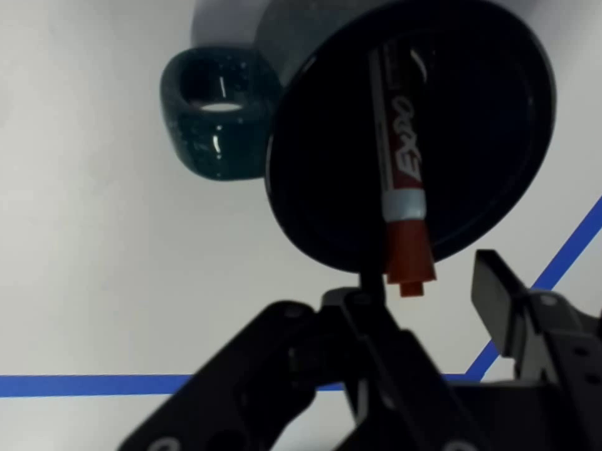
The actual distance between the marker near (405, 144) and the point at (138, 371) is close to 25.9 centimeters.
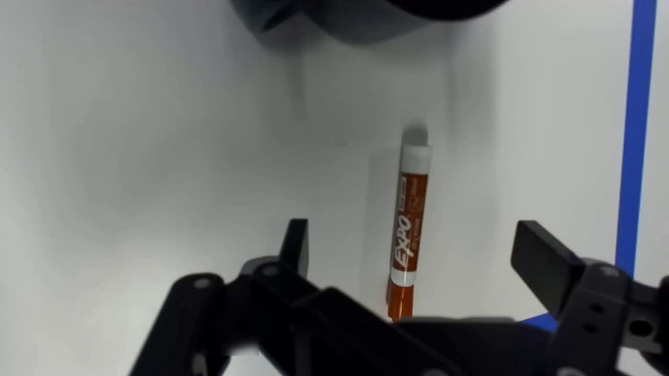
The actual distance between the point at (301, 139) and the point at (117, 222) is close to 10.8 centimeters.
